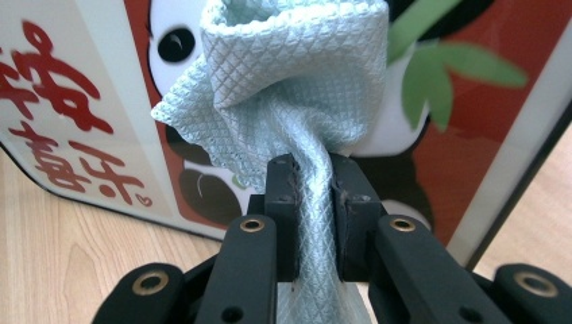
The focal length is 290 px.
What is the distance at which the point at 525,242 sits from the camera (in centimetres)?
16.3

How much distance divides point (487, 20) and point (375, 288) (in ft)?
0.23

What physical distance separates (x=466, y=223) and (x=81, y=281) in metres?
0.23

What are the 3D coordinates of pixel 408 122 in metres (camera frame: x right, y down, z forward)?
(0.040, -0.013, 0.096)

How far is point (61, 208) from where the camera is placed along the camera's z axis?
9.08 inches

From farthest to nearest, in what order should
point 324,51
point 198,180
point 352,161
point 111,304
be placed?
1. point 198,180
2. point 352,161
3. point 324,51
4. point 111,304

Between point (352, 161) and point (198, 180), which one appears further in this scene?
point (198, 180)

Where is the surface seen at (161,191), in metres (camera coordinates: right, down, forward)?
(-0.072, 0.017, 0.171)

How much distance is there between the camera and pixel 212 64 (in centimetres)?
8.0

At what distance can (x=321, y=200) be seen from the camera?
85mm

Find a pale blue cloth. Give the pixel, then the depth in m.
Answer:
(297, 87), 0.088 m

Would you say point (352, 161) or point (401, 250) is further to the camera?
point (352, 161)

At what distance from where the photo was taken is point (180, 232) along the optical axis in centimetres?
20.2

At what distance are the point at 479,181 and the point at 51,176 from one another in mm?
259

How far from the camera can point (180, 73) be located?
95 millimetres

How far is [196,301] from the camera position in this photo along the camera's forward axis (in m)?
0.06

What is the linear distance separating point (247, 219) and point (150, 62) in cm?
8.0

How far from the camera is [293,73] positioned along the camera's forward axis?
82 millimetres
